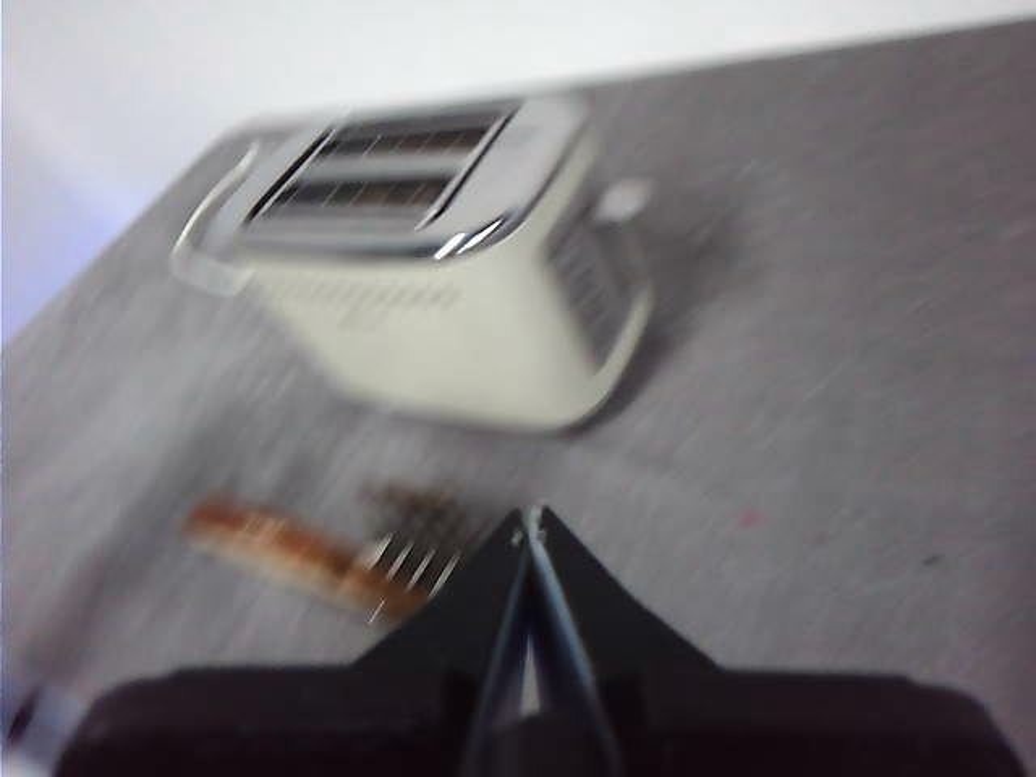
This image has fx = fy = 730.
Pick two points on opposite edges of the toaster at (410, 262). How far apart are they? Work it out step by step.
True size ≈ 20.6 cm
Edges: (406, 111), (415, 412)
Size in the image = √((415 - 406)² + (412 - 111)²) = 301 px
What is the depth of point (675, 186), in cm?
63.3
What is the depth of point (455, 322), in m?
0.414
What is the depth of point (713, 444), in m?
0.451
